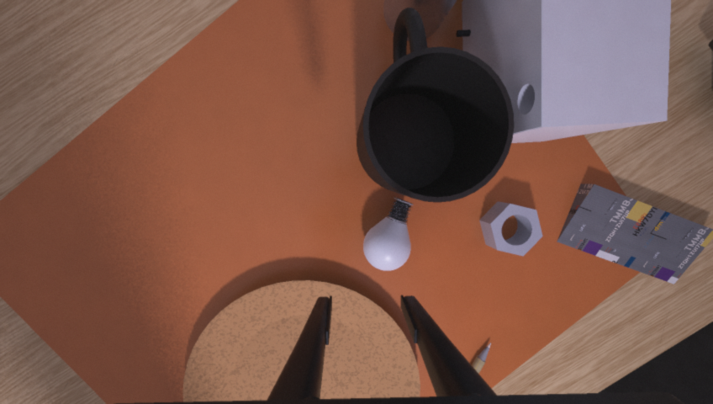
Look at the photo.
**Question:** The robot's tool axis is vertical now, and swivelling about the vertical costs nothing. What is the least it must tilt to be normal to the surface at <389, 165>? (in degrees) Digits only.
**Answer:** 0

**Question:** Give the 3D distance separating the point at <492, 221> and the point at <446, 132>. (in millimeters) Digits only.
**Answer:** 81

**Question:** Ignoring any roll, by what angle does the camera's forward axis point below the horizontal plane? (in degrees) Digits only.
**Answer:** 84

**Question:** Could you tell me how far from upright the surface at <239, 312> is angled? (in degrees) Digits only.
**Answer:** 67

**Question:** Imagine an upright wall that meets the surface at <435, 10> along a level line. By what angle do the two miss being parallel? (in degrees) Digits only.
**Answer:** 1

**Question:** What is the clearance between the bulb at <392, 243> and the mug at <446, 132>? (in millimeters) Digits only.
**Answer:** 4

